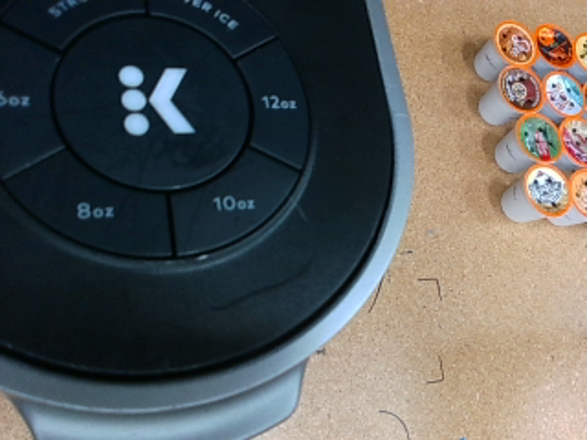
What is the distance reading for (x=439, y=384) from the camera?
0.458 meters

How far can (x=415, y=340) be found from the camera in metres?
0.462

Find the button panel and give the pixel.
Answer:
(166, 165)

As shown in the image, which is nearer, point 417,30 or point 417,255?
point 417,255

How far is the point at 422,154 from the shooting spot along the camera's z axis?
51.7 cm

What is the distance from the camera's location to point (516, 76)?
0.524 meters

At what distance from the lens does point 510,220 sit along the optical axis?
528 millimetres

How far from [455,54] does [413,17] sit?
56 millimetres

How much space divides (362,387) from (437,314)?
0.093 metres

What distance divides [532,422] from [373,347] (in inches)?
6.16

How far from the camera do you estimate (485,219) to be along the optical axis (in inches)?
20.47

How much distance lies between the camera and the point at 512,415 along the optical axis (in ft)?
1.550

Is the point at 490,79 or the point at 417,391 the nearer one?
the point at 417,391

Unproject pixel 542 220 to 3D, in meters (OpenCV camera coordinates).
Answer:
(0.229, 0.001, 0.541)

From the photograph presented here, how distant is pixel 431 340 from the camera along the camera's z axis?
0.467 m

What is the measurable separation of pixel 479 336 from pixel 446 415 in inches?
2.91

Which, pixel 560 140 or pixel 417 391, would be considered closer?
pixel 417 391

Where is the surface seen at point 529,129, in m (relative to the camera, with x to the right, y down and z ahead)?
(0.205, -0.082, 0.511)
